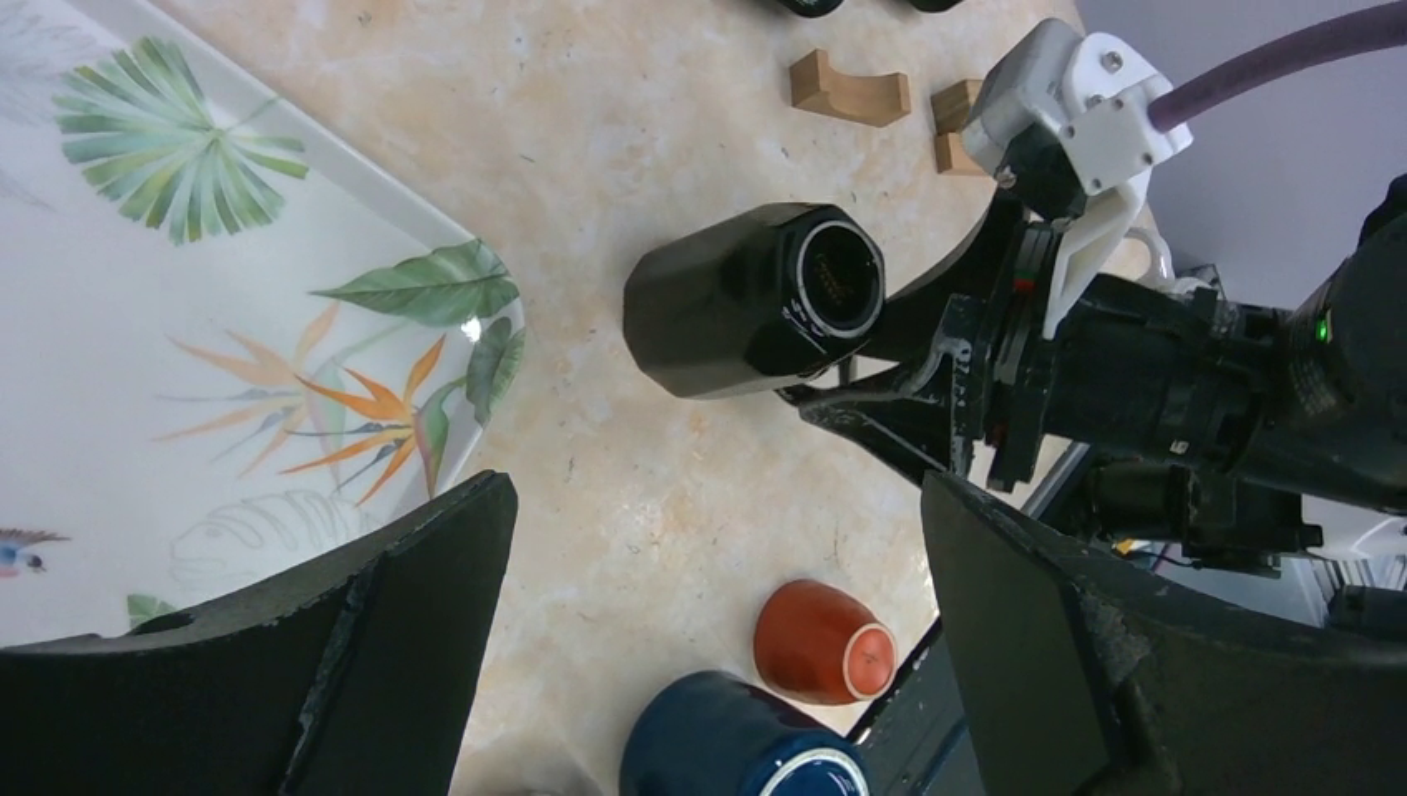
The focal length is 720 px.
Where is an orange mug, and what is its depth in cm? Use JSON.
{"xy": [823, 645], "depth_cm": 35.7}
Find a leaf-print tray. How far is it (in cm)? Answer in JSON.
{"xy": [261, 322], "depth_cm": 26.6}
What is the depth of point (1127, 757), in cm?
7.6
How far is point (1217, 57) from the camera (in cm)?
60.0
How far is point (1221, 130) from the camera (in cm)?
63.2
